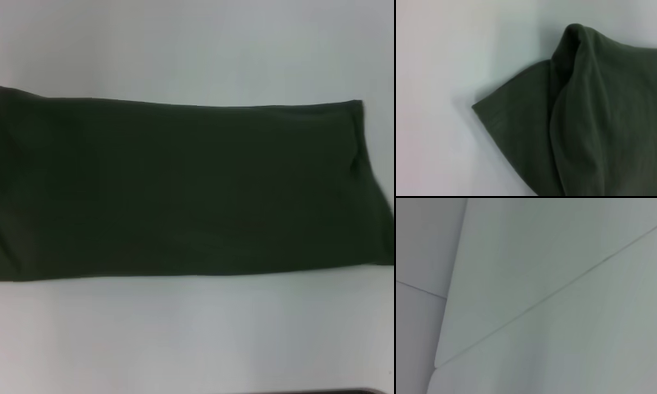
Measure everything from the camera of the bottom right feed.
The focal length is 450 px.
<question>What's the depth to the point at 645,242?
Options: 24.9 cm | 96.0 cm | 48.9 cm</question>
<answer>48.9 cm</answer>
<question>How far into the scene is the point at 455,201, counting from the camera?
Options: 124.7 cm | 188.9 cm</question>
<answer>124.7 cm</answer>
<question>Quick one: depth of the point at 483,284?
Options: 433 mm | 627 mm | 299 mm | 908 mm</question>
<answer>908 mm</answer>
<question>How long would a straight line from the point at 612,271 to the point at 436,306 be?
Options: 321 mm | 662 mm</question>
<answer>662 mm</answer>
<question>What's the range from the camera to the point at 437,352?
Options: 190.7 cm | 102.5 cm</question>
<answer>102.5 cm</answer>
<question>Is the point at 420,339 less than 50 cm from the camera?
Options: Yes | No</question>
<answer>No</answer>
